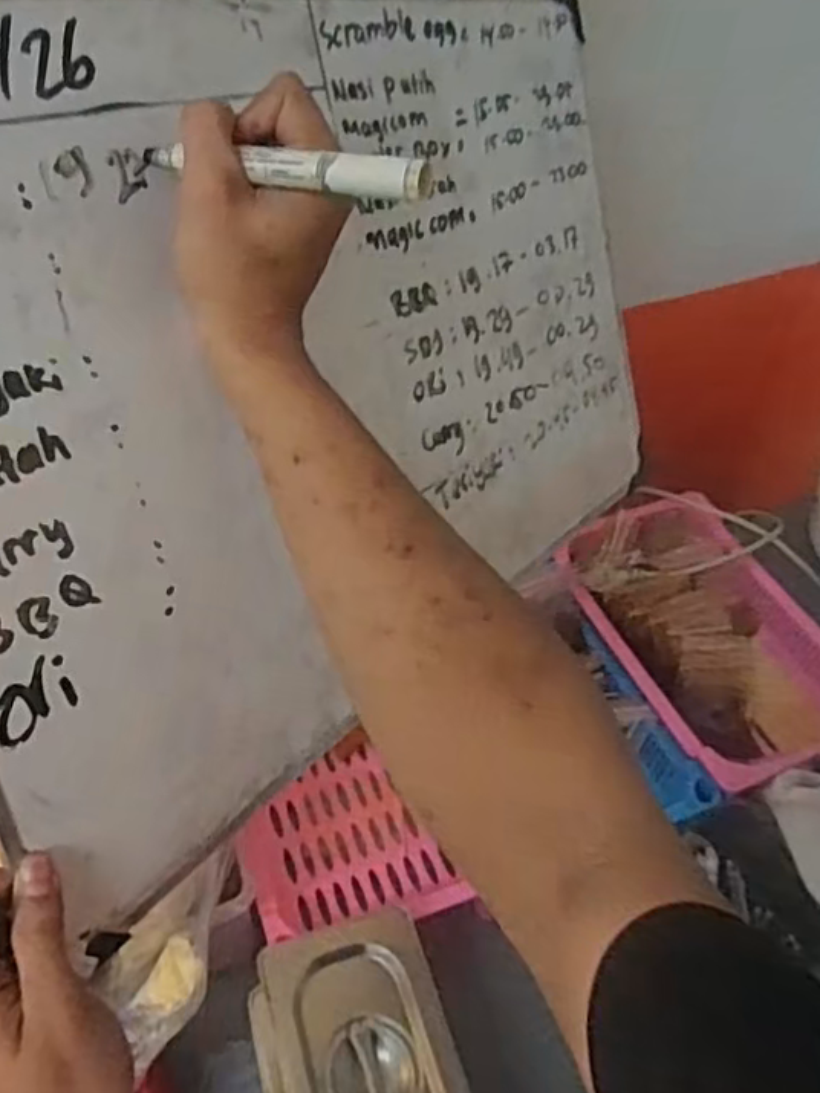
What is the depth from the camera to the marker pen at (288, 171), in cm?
35.1
